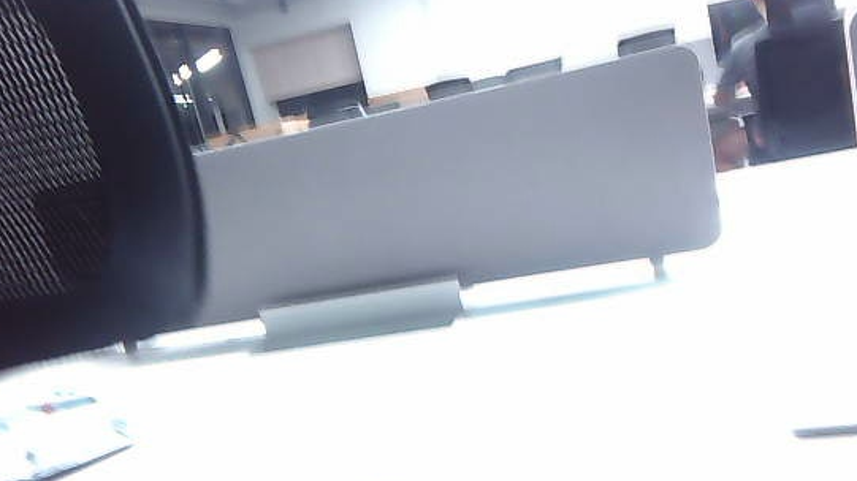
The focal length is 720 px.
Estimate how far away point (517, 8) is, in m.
5.907
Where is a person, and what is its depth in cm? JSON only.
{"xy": [773, 26], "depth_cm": 325.6}
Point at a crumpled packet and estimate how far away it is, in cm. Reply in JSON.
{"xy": [19, 443], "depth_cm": 93.8}
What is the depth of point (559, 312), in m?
1.087
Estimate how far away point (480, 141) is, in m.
1.151
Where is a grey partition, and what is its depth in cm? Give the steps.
Pixel: (463, 208)
Edge pixels: (432, 103), (461, 278)
Size in pixels = sqrt((461 - 432)^2 + (278 - 103)^2) = 177 px
Actual size ≈ 29.5 cm
Distance = focal length * actual size / size in pixels = 720 * 29.5 / 177 = 120.0 cm
